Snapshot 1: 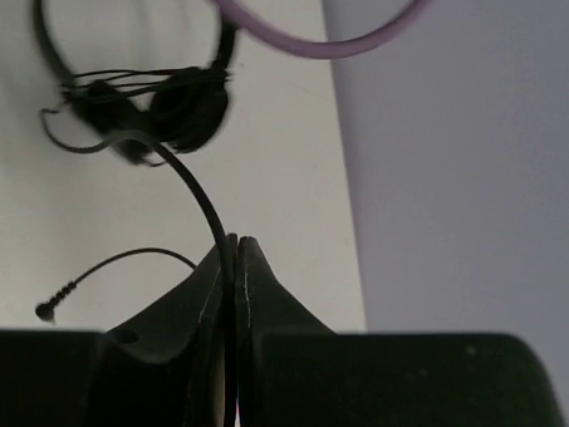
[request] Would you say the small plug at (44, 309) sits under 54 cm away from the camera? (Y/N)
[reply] Y
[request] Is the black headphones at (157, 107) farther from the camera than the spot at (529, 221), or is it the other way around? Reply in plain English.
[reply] The spot at (529, 221) is further.
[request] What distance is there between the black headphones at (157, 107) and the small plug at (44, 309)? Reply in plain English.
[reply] approx 19.8 cm
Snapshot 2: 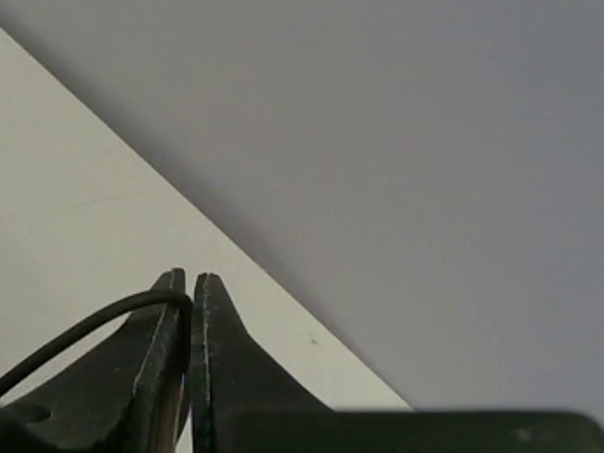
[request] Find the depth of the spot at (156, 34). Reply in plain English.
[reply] That's 58.9 cm.
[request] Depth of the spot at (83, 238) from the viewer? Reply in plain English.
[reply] Roughly 58.6 cm.
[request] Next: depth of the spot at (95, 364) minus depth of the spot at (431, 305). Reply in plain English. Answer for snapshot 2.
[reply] Roughly -50.0 cm.
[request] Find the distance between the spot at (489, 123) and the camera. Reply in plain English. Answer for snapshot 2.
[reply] About 48.1 cm.
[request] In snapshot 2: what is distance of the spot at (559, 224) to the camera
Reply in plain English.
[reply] Looks like 49.4 cm.
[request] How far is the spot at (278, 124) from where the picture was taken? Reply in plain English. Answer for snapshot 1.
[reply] Roughly 60.8 cm from the viewpoint.
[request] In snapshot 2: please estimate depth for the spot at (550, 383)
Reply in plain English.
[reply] The camera is 57.0 cm from the spot at (550, 383).
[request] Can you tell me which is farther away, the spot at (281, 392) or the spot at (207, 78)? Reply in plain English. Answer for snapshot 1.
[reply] The spot at (207, 78), it's more distant.
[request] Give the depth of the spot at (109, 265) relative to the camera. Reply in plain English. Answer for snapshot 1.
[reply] It's roughly 45.3 cm from the lens.
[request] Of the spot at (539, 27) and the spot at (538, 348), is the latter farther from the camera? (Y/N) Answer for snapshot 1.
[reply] Y
